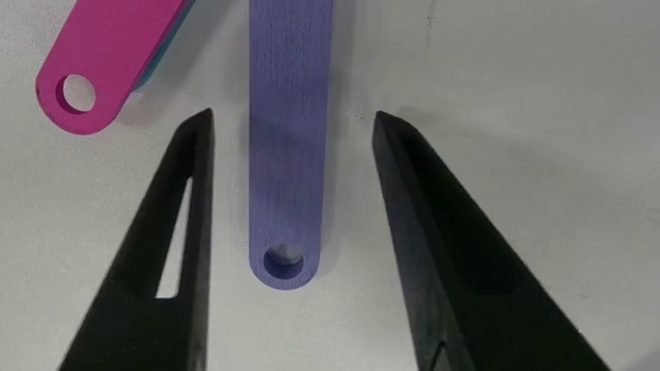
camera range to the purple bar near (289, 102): 12.6cm
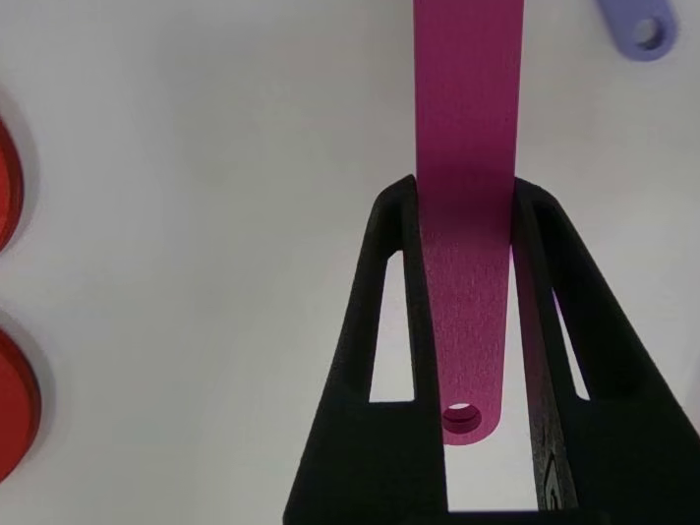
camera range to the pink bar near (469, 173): 11.3cm
